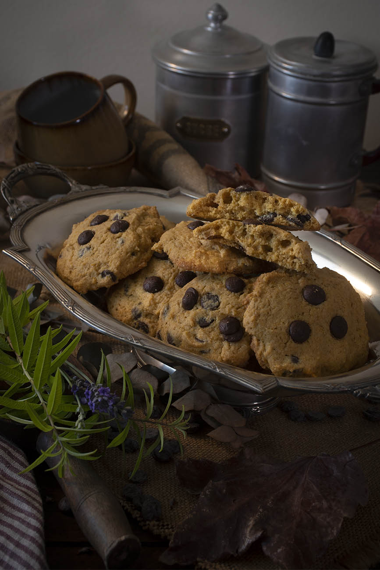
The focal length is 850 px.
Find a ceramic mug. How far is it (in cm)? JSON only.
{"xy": [74, 120], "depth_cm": 73.2}
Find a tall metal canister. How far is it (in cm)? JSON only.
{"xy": [214, 93], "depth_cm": 80.9}
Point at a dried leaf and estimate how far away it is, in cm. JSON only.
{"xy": [233, 177], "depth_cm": 78.3}
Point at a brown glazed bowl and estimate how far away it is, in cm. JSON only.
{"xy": [79, 173], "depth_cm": 74.6}
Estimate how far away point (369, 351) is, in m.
0.563
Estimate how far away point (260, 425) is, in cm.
57.2
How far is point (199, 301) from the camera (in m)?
0.559
